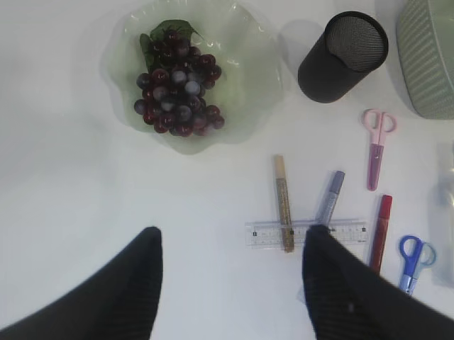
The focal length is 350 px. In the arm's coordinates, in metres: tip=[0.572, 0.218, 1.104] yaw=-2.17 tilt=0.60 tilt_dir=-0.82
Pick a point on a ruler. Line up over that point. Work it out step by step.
Ruler: pixel (264, 235)
Going straight down, the gripper lands at: (191, 238)
Offset right in the picture ≈ 0.096 m
Offset up in the picture ≈ 0.004 m
Picture right, in the arm's axes = (cos(yaw), sin(yaw)) = (cos(-2.17), sin(-2.17)) = (-0.564, -0.826)
Picture up, in the arm's axes = (-sin(yaw), cos(yaw)) = (0.826, -0.564)
Move = offset right * picture right + offset up * picture up = 0.096 * (-0.564, -0.826) + 0.004 * (0.826, -0.564) = (-0.051, -0.082) m
Goal = tip + move = (0.572, 0.218) + (-0.051, -0.082) = (0.521, 0.136) m
Length of the move = sqrt((-0.051)^2 + (-0.082)^2) = 0.097 m
Lined up already (within 0.02 m)? 0.097 >= 0.02, so no
